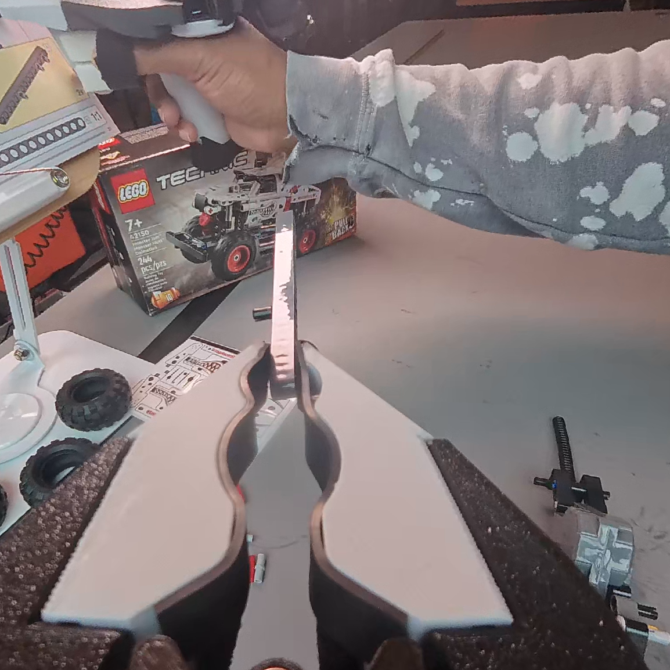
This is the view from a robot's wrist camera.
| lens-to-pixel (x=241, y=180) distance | 0.459 m |
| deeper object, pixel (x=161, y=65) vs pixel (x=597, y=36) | Pixel (x=597, y=36) |
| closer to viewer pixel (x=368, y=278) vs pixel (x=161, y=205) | Pixel (x=161, y=205) |
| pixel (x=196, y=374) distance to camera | 0.391 m |
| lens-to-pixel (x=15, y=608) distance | 0.055 m |
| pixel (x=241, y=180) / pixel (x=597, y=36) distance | 1.178 m |
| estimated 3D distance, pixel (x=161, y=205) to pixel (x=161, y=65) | 0.135 m |
